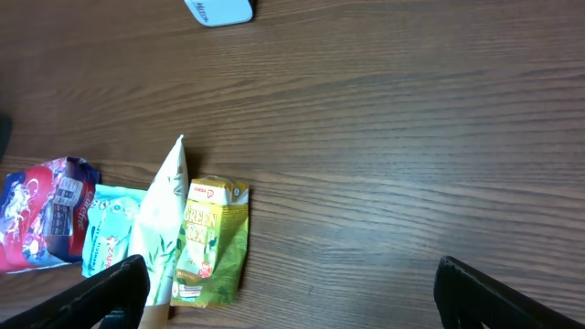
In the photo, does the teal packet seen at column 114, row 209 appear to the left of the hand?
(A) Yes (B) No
A
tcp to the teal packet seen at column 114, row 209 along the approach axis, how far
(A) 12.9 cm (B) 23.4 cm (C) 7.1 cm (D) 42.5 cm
B
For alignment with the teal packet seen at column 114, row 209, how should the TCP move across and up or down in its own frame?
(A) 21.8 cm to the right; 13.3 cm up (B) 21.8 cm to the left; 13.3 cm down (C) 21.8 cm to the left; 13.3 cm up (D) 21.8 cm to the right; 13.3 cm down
B
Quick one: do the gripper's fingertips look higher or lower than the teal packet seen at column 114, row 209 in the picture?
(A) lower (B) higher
A
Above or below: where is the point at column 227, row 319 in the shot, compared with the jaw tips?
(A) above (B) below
B
